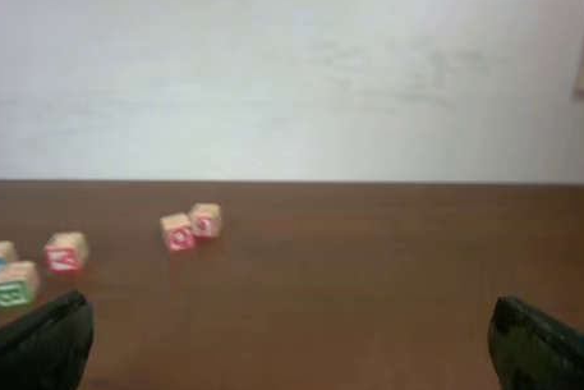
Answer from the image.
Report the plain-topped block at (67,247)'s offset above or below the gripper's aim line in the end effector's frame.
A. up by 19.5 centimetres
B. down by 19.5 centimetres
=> B.
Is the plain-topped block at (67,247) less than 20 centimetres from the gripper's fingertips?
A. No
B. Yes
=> A.
